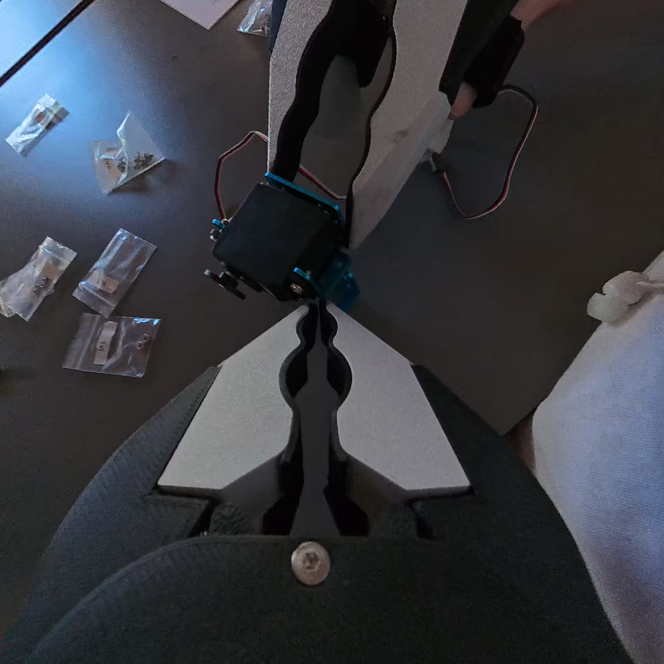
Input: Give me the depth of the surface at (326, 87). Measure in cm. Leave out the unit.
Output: 15.6
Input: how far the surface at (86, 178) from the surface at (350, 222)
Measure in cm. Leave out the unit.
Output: 26.8
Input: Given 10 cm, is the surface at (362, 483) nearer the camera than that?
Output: yes
